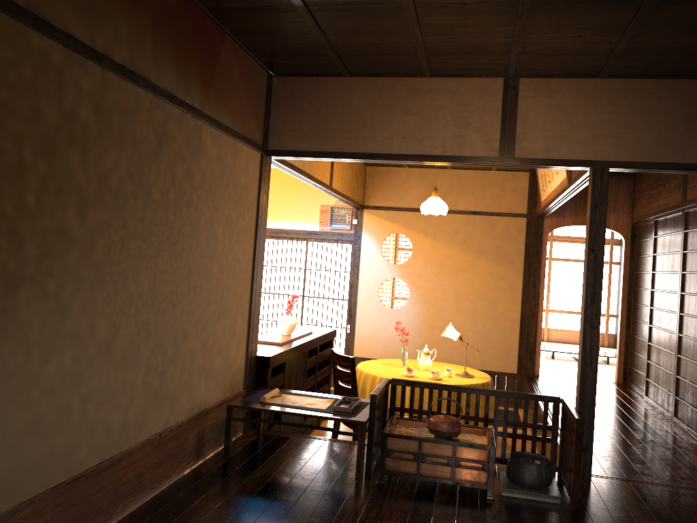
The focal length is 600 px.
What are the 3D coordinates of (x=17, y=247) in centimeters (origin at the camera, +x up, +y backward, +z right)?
(-1, -210, -115)

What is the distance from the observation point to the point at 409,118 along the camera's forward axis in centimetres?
422

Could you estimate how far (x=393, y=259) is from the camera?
12.2 meters

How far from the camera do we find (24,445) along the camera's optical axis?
219cm

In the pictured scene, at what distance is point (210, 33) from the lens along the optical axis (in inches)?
135

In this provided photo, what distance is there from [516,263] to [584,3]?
5147mm

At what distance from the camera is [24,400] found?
85.8 inches

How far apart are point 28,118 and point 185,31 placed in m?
1.27

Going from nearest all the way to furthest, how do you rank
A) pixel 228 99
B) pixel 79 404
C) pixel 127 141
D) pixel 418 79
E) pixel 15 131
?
pixel 15 131
pixel 79 404
pixel 127 141
pixel 228 99
pixel 418 79

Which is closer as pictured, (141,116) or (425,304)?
(141,116)

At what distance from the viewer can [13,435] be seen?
7.00 ft

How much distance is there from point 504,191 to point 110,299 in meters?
6.11

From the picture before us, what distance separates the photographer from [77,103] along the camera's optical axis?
7.74 feet

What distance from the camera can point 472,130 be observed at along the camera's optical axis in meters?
4.13

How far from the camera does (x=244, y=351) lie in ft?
14.0

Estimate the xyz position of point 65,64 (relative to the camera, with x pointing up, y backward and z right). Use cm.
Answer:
(68, -228, -107)

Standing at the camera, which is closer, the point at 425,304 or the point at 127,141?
the point at 127,141

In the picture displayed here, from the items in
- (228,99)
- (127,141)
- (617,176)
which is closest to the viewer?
(127,141)

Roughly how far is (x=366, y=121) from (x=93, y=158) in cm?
222

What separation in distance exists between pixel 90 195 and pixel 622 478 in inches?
142

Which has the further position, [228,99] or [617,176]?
[617,176]

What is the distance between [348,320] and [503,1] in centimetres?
573

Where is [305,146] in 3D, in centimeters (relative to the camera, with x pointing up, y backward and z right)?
(71, -437, -31)
